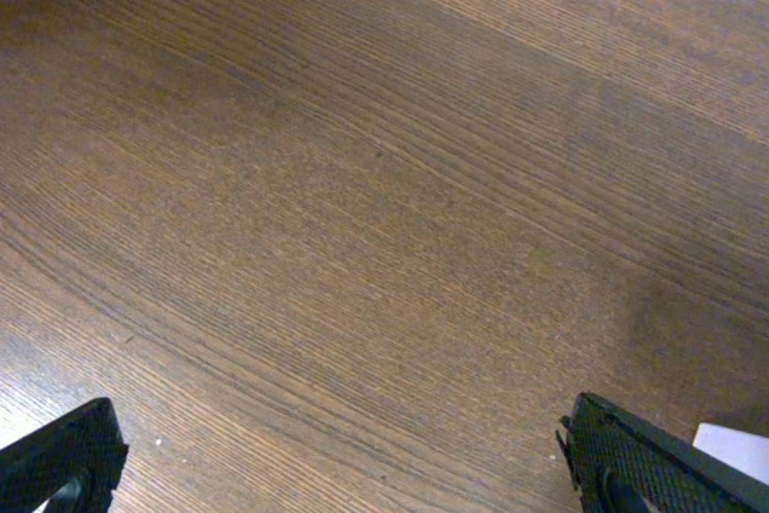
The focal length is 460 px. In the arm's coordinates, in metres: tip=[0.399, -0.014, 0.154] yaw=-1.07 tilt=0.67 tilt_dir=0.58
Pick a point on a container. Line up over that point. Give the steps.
Container: at (754, 455)
Spot straight below the gripper: (364, 382)
Gap right in the image: about 0.173 m
Gap up in the image: about -0.027 m
Image right, in the arm's axes = (cos(yaw), sin(yaw)) = (cos(-1.07), sin(-1.07)) = (0.480, -0.877)
Image up, in the arm's axes = (-sin(yaw), cos(yaw)) = (0.877, 0.480)
Move = gap right * image right + gap up * image up = 0.173 * (0.480, -0.877) + (-0.027) * (0.877, 0.480) = (0.059, -0.165) m
Target = tip + move = (0.399, -0.014) + (0.059, -0.165) = (0.458, -0.179) m
Distance to move = sqrt(0.059^2 + (-0.165)^2) = 0.175 m
Lined up to begin with (within 0.02 m)? 0.175 >= 0.02, so no
